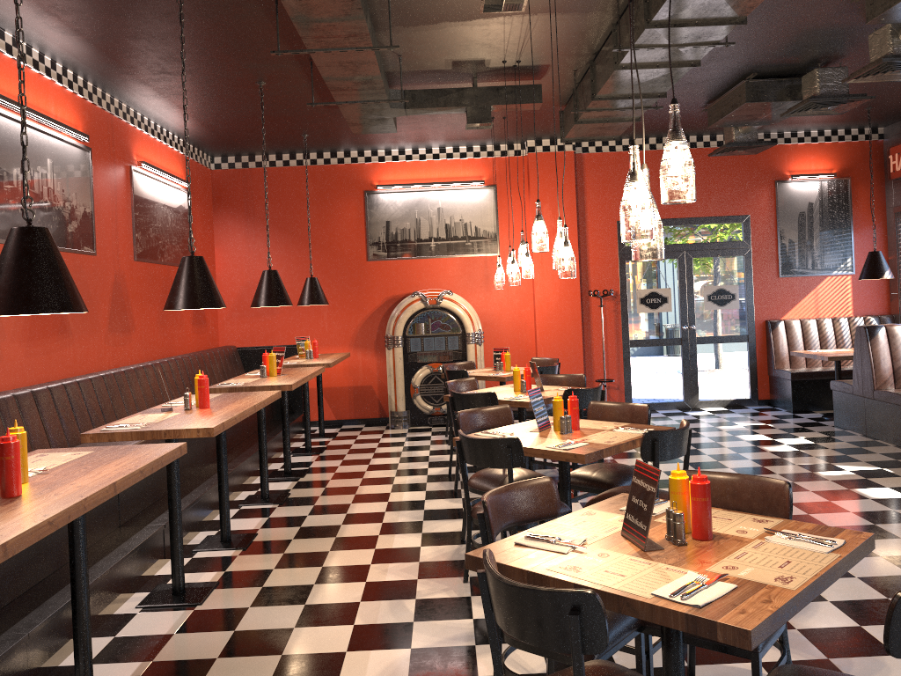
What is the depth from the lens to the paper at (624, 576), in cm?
233.4
